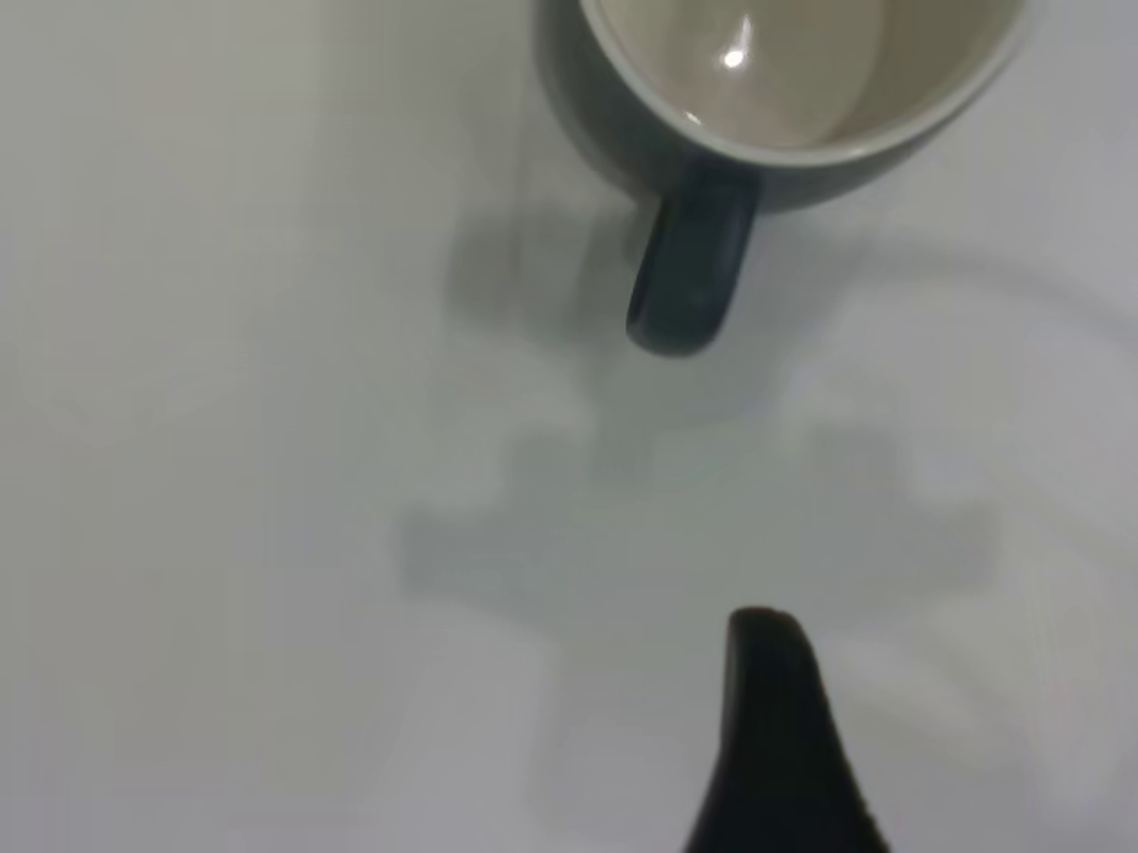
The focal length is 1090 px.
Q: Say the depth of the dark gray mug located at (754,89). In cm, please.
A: about 28.6 cm
